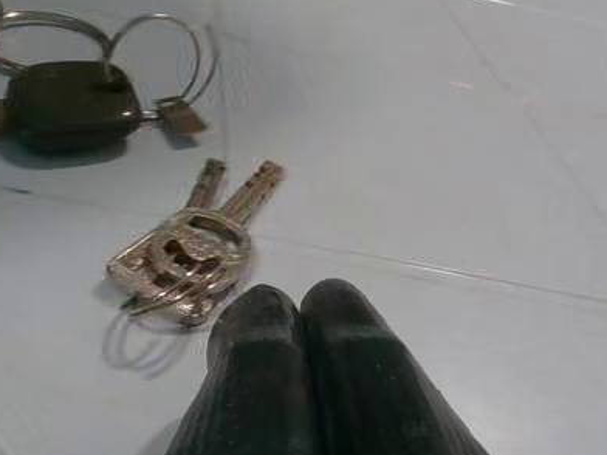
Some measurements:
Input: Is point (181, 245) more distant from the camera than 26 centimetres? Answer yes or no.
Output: No.
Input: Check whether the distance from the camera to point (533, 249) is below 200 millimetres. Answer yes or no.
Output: Yes.
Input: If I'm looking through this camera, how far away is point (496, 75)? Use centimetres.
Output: ~25.9 centimetres.
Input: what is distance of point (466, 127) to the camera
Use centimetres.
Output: ~21.8 centimetres.
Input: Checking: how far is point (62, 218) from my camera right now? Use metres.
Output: ~0.141 metres.
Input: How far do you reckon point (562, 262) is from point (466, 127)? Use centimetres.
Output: ~6.4 centimetres.
